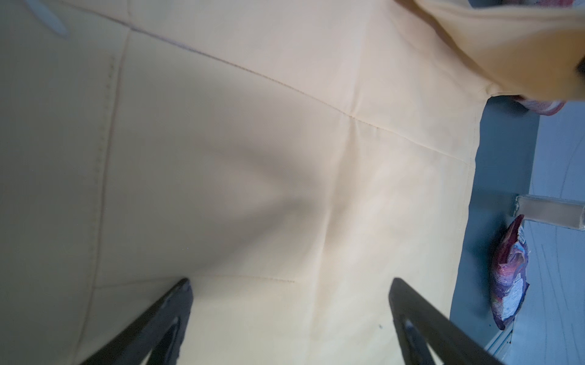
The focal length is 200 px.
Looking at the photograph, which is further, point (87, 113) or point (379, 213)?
point (379, 213)

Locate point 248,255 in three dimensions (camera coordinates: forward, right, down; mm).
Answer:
(112, -22, 40)

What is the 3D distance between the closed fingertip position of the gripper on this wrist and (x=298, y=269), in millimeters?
33

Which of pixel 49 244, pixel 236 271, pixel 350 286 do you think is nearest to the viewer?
pixel 49 244

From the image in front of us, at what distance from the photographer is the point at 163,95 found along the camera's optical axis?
8.5 centimetres

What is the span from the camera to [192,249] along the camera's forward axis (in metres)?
0.10

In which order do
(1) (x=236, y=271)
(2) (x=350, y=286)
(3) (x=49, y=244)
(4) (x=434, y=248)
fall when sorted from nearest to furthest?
(3) (x=49, y=244), (1) (x=236, y=271), (2) (x=350, y=286), (4) (x=434, y=248)

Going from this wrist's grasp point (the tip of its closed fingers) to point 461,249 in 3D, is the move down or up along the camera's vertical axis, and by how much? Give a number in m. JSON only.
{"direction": "down", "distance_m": 0.037}

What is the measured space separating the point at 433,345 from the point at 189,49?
139mm

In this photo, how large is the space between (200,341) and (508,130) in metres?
0.48

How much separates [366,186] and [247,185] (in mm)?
85

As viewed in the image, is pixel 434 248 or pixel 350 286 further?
pixel 434 248

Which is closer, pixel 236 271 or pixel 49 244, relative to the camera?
pixel 49 244

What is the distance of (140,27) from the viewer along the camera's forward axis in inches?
3.09

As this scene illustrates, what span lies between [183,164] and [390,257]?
16.8 centimetres

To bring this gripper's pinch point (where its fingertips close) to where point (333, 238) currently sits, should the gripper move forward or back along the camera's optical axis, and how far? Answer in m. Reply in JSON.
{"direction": "forward", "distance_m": 0.042}

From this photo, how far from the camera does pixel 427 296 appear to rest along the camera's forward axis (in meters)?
0.22

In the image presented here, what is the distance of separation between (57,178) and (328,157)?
0.394 ft

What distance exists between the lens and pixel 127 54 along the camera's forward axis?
0.255 ft

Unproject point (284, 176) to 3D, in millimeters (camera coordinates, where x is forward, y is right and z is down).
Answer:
(116, -3, -1)

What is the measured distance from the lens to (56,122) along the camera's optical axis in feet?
0.23

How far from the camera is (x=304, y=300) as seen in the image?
0.13m

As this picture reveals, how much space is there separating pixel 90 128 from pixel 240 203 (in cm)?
6.4

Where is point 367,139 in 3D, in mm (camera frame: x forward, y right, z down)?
(139, 53, -24)

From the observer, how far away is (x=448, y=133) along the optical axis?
0.20 meters

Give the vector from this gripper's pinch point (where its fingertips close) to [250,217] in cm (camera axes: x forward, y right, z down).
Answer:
(1.6, -2.1, -3.0)

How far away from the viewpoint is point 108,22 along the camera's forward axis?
0.07m
